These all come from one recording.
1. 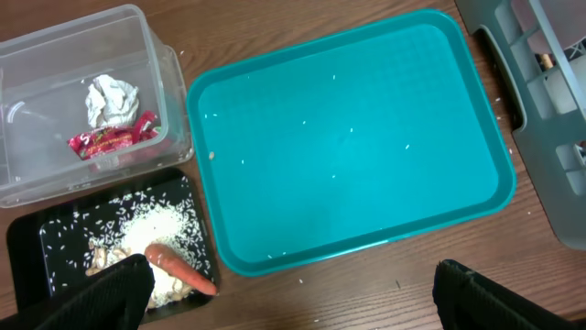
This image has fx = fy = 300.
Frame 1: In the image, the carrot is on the left.
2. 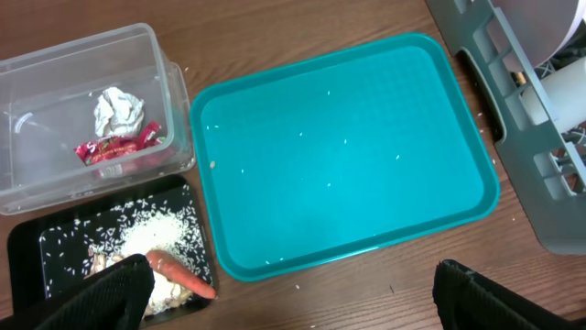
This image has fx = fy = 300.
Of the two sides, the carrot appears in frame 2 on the left.
